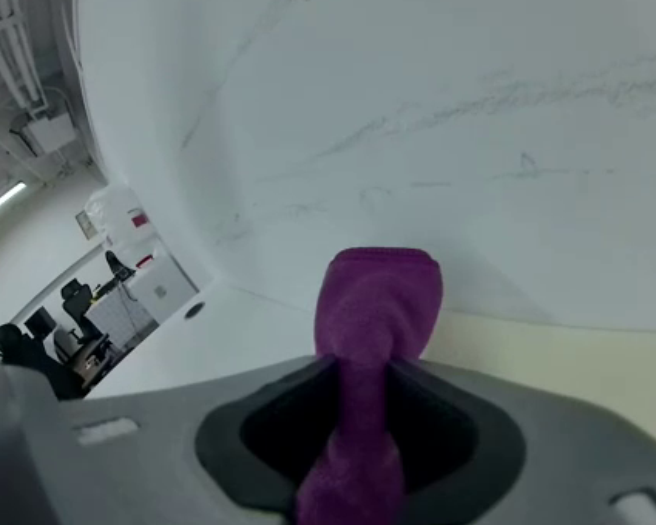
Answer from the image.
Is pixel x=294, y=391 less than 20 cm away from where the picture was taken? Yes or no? yes
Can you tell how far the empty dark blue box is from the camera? I can't answer that: there isn't an empty dark blue box in the photo.
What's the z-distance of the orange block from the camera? I don't see the orange block anywhere in the frame.
